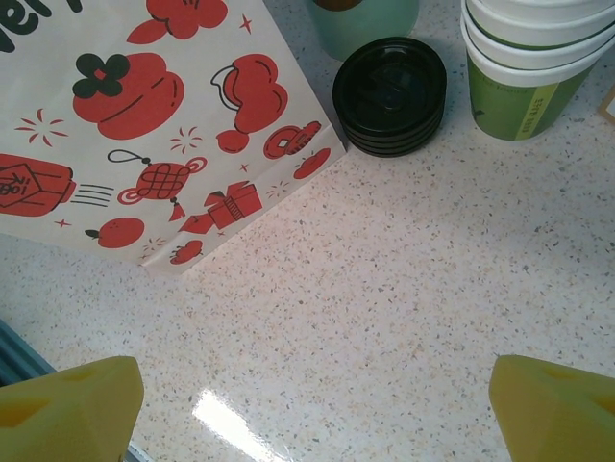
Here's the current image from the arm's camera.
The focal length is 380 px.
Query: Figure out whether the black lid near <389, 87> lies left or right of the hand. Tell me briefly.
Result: Going by the photo, right.
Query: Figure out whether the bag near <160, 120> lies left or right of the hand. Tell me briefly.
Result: Going by the photo, left.
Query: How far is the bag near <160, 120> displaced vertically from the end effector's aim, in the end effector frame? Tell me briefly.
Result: Approximately 35 millimeters up.
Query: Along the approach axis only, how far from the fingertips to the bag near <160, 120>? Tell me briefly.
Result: Something like 158 millimeters.
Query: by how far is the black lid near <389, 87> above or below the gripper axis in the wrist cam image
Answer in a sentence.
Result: Nudge it 44 millimeters up.
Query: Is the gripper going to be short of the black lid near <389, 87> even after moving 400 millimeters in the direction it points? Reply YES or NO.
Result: NO
